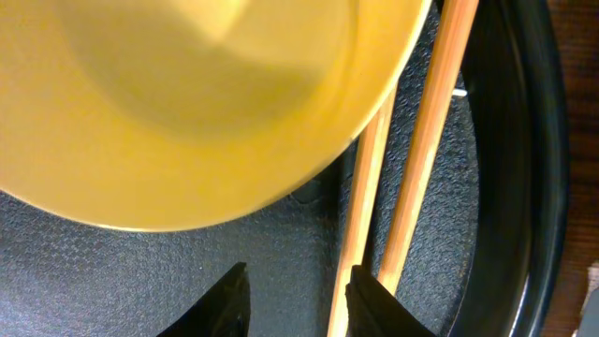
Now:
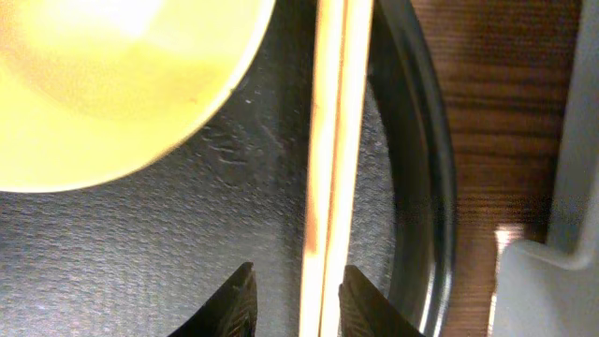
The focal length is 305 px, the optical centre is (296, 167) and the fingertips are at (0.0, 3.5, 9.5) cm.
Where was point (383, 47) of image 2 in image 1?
[488, 69]
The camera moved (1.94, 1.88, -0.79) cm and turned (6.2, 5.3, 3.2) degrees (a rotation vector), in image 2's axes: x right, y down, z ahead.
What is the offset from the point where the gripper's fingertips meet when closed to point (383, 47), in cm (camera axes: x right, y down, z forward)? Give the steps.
Same point in image 1: (488, 69)
Lens distortion: small
Without the rotation = (488, 69) rotated by (-6.2, -5.3, -3.2) degrees = (442, 99)
Disparity in x = 442 - 383 = 59 px
Pixels from centre = 442 - 296 = 146 px
Depth = (focal length * move right - pixels from centre * move ahead) / disparity = (305 * 1.94 - 146 * (-0.79)) / 59 = (591.7 - (-115.34)) / 59 = 707.04 / 59 = 12.0 cm
Right of the camera = (x - centre x) * depth / focal length = (383 - 296) * 12.0 / 305 = 3.4 cm
Down from the camera = (y - centre y) * depth / focal length = (47 - 167) * 12.0 / 305 = -4.7 cm
From the fingertips = (right, down, depth) - fingertips = (3.4, -4.7, 12.0) - (0.0, 3.5, 9.5) = (3.4, -8.2, 2.5) cm
Between the fingers? no
